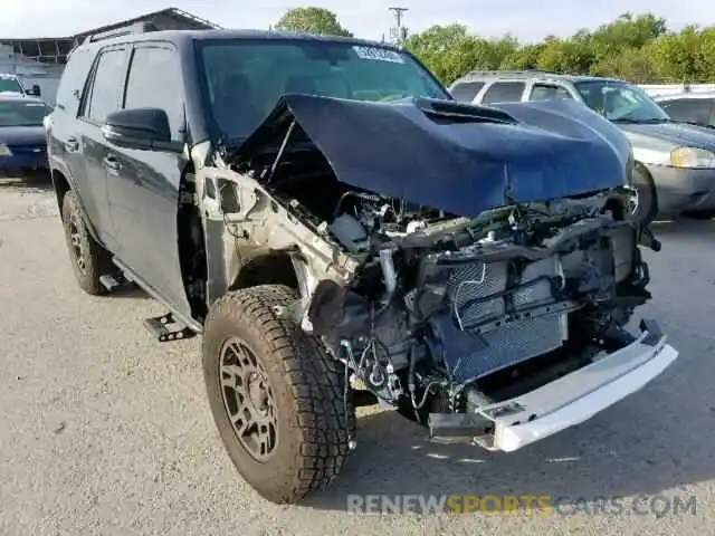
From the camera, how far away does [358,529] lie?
2727mm

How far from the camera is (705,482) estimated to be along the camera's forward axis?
2.99m

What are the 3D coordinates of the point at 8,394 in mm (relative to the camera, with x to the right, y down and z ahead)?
(-1924, 699, 3873)

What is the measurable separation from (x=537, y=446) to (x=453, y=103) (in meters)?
1.68

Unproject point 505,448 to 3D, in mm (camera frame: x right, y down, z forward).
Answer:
(510, 621, 2420)

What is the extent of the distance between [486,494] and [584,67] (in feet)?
109

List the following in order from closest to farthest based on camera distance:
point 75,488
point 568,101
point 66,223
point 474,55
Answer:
point 75,488, point 568,101, point 66,223, point 474,55

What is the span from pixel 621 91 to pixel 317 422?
761 cm

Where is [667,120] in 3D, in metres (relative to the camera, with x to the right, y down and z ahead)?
(3.80, -1.81, 8.61)

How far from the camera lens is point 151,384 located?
3.98m

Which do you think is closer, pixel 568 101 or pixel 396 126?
pixel 396 126

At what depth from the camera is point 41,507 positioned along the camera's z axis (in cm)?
288

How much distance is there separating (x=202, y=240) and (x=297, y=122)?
97 cm

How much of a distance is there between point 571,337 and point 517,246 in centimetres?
77

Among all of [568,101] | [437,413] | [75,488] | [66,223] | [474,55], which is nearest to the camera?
[437,413]

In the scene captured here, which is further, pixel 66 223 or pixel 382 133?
pixel 66 223

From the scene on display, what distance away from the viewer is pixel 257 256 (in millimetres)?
3045

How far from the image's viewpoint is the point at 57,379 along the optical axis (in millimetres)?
4066

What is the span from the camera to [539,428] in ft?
8.07

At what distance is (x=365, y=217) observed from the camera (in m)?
2.94

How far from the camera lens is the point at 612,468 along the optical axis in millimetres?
3102

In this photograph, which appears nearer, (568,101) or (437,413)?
(437,413)

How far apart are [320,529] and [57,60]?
40.6 meters
